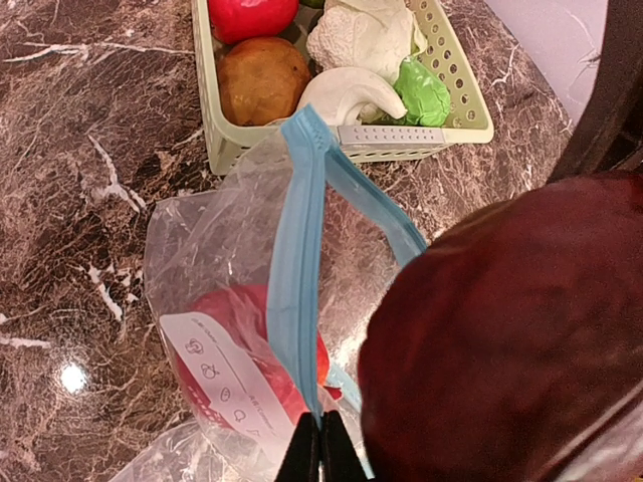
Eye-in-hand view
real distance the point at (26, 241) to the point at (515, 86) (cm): 59.0
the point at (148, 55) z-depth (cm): 22.4
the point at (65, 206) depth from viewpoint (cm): 18.8
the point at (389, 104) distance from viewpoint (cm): 18.2
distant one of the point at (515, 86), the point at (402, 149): point at (515, 86)
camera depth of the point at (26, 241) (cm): 17.4
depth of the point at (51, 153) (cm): 18.8
